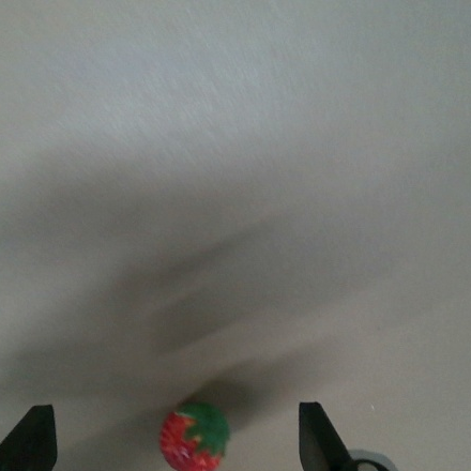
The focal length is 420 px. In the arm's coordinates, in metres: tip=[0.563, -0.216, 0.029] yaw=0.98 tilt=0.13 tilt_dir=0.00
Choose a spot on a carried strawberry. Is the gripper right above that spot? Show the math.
Carried strawberry: at (196, 432)
Where the gripper would land: (176, 366)
Offset right in the image ≈ 0.008 m
Offset up in the image ≈ -0.025 m
Image right, in the arm's axes = (cos(yaw), sin(yaw)) = (cos(0.98), sin(0.98)) = (0.557, 0.830)
Image up, in the arm's axes = (-sin(yaw), cos(yaw)) = (-0.830, 0.557)
Move = offset right × image right + offset up × image up = 0.008 × (0.557, 0.830) + (-0.025) × (-0.830, 0.557) = (0.025, -0.007) m
Goal = tip + move = (0.563, -0.216) + (0.025, -0.007) = (0.588, -0.223) m
Distance to move = √(0.025² + (-0.007)²) = 0.026 m
Lined up (within 0.02 m)? 0.026 ≥ 0.02, so no
